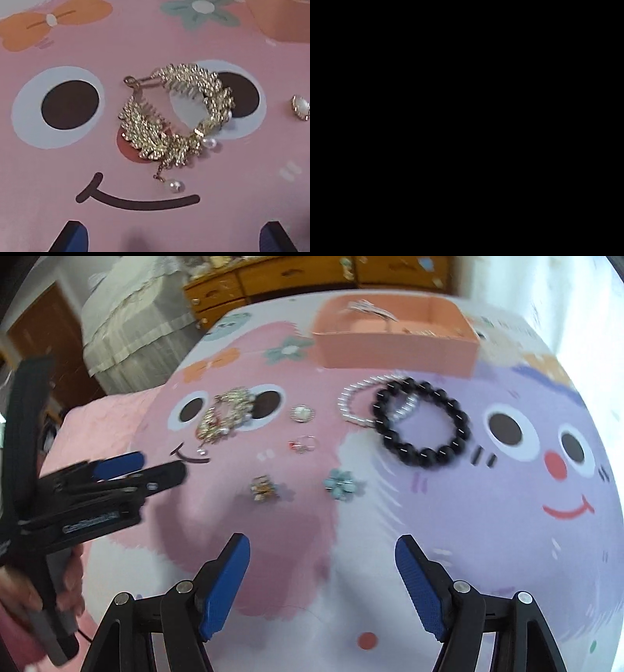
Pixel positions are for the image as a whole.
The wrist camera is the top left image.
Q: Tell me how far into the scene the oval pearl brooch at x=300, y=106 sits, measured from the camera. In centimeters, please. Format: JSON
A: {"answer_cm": 19.6}
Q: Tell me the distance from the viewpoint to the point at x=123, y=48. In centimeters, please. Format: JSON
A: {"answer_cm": 22.8}
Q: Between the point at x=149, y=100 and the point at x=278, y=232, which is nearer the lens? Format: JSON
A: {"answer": "point at x=278, y=232"}
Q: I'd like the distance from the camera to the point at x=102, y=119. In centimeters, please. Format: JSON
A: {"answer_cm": 19.3}
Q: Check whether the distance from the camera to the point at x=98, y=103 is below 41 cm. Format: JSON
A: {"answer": true}
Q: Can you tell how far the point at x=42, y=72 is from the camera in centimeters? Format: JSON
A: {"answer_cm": 21.5}
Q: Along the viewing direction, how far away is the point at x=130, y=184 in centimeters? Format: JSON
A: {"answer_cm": 17.0}
